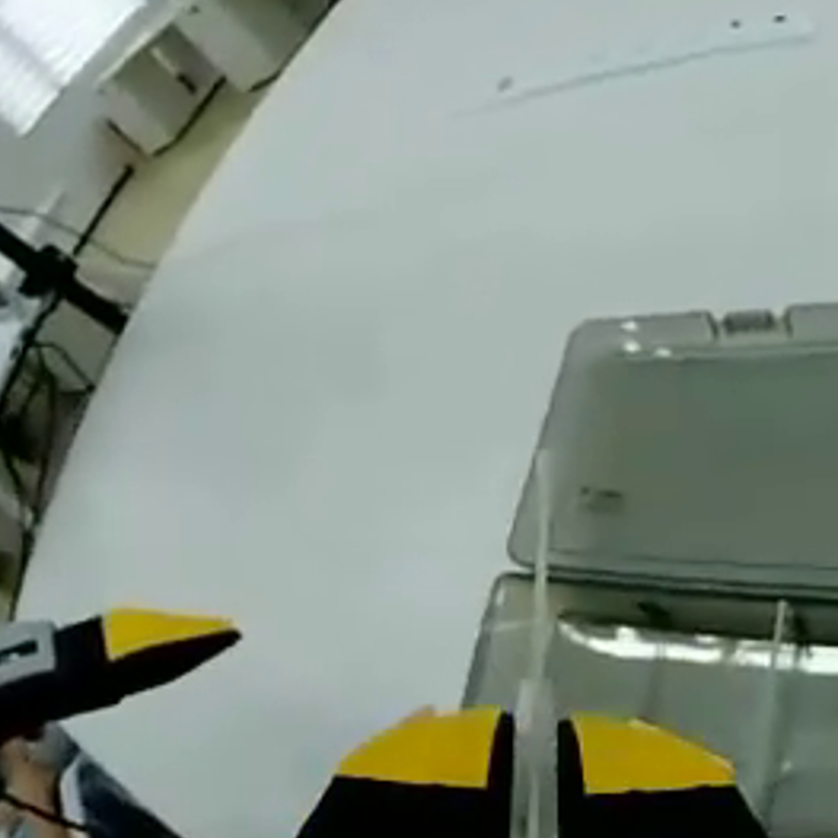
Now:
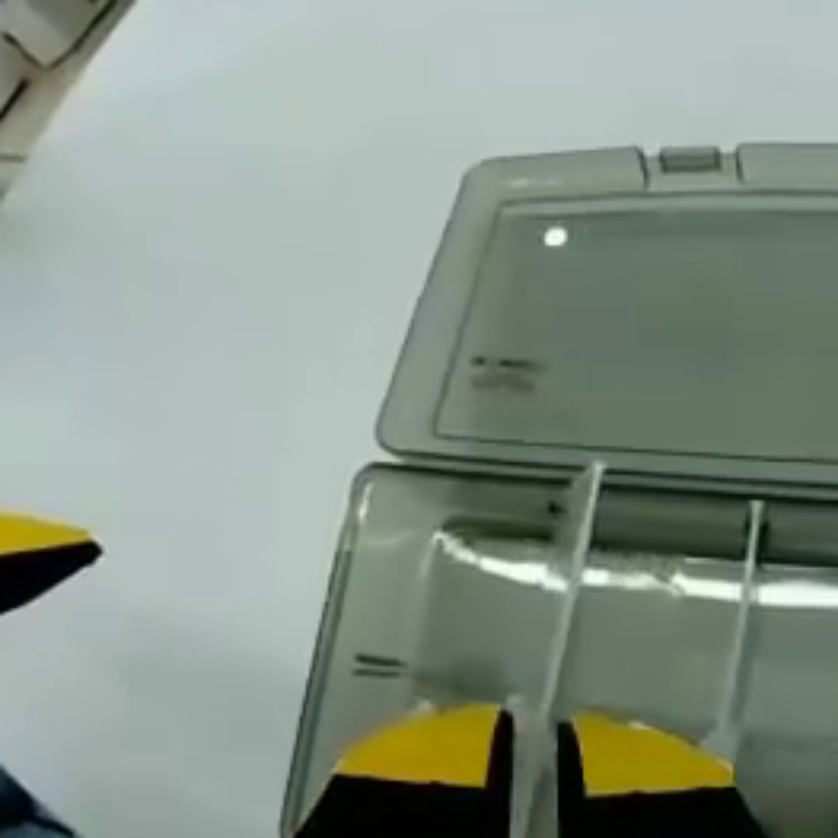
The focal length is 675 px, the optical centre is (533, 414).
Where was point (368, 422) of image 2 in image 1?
[501, 540]
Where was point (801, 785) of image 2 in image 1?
[826, 817]
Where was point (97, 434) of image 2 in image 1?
[251, 533]
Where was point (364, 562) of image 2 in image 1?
[498, 643]
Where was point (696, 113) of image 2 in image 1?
[754, 261]
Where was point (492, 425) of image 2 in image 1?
[595, 542]
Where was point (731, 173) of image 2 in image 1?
[782, 331]
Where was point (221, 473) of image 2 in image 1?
[370, 571]
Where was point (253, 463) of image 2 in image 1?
[398, 564]
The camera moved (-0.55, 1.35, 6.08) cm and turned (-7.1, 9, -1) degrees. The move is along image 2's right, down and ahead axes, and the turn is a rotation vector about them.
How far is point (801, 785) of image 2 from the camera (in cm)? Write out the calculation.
Match in image 1: (826, 817)
Lens distortion: too large to triangulate
Depth by eye ~ 15.3 cm
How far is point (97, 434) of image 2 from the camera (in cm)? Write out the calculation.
Match in image 1: (251, 533)
Lens distortion: too large to triangulate
Depth by eye ~ 30.8 cm
